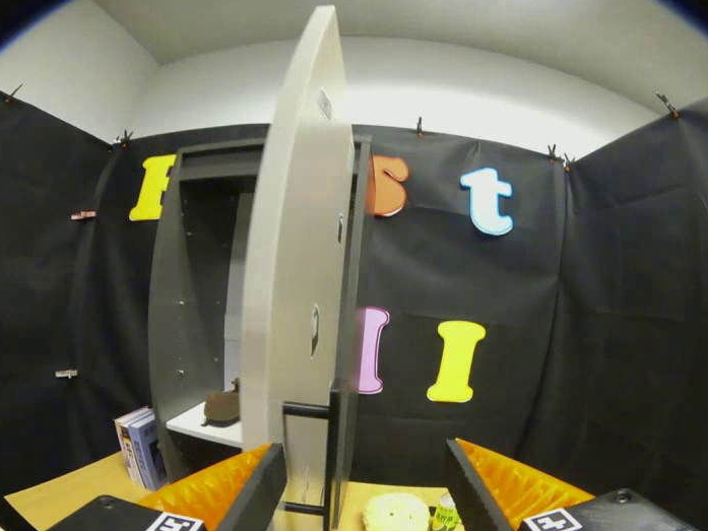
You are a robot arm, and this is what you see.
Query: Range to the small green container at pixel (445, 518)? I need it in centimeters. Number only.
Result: 49.0
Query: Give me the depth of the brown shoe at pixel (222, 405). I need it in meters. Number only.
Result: 0.571
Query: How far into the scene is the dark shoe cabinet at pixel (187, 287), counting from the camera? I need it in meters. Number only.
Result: 0.649
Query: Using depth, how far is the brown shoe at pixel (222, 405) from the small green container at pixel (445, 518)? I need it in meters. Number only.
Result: 0.555
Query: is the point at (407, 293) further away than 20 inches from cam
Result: Yes
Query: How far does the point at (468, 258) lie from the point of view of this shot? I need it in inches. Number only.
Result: 37.4
